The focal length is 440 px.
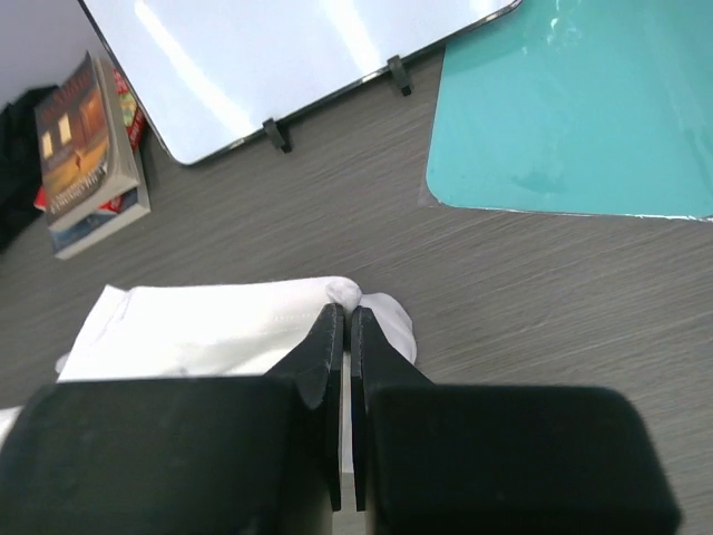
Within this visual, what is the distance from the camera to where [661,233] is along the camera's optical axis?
1.135ft

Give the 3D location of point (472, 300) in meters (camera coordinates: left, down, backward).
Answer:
(-0.100, 0.029, -0.381)

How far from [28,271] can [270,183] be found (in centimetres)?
37.1

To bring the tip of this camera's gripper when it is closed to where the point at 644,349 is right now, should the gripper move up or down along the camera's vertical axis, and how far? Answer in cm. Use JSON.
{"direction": "down", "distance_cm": 4.5}

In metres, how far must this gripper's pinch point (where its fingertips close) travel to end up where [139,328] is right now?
0.131

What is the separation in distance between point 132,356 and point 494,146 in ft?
1.135

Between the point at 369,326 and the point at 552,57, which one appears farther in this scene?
the point at 552,57

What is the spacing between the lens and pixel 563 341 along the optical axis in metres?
0.349

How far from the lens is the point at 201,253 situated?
49.1cm

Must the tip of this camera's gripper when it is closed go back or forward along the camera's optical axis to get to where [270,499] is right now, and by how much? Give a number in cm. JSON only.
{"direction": "back", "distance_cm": 11.4}

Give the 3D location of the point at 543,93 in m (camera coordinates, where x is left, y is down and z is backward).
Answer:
(-0.174, -0.163, -0.406)

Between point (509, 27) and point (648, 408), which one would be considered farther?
point (509, 27)

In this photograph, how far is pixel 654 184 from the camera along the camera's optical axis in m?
0.355

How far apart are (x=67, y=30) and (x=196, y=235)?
0.331 metres

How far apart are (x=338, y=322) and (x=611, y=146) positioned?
13.99 inches

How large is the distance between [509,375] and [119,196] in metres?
0.474

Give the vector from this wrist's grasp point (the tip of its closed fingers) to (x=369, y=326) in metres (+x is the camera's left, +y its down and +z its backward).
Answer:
(-0.006, -0.001, 0.027)

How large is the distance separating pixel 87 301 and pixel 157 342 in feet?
1.270

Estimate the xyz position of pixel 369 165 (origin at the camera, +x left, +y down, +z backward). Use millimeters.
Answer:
(-11, -104, -450)

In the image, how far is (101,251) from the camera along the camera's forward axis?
0.544m

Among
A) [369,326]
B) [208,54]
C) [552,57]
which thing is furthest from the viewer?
[208,54]

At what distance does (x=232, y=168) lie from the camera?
1.667ft

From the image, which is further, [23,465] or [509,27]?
[509,27]

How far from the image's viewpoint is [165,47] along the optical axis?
457 millimetres

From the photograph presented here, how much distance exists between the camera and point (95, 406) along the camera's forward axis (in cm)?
3.4

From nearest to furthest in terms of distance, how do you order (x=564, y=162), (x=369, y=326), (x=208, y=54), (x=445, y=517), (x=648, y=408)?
(x=445, y=517) < (x=369, y=326) < (x=648, y=408) < (x=564, y=162) < (x=208, y=54)

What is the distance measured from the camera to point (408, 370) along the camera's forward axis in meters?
0.090
